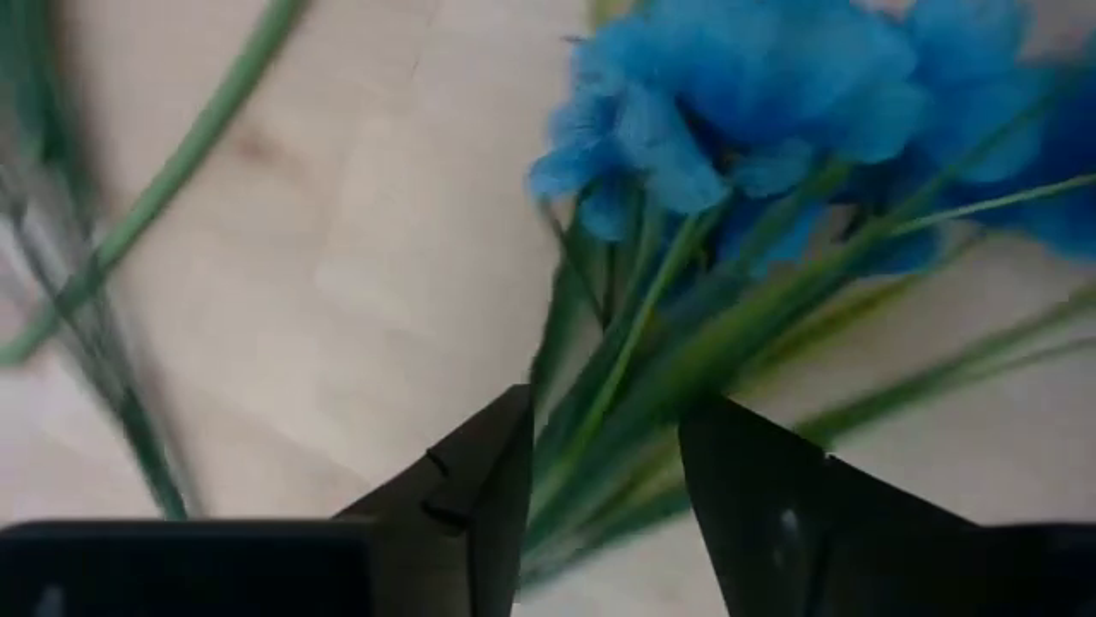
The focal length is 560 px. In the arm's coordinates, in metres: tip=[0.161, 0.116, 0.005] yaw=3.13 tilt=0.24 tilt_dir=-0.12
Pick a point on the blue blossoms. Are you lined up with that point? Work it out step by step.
Blue blossoms: at (754, 103)
Going straight down, the gripper lands at: (604, 404)
Error right in the image: about 0.021 m
Error up in the image: about 0.056 m
Image right, in the arm's axes = (cos(yaw), sin(yaw)) = (cos(3.13), sin(3.13)) = (-1.000, 0.012)
Image up, in the arm's axes = (-sin(yaw), cos(yaw)) = (-0.012, -1.000)
Move = error right * image right + error up * image up = 0.021 * (-1.000, 0.012) + 0.056 * (-0.012, -1.000) = (-0.022, -0.056) m
New position = tip + move = (0.161, 0.116) + (-0.022, -0.056) = (0.139, 0.060) m
Distance to move = sqrt((-0.022)^2 + (-0.056)^2) = 0.060 m
Lined up (within 0.02 m)? 0.060 >= 0.02, so no
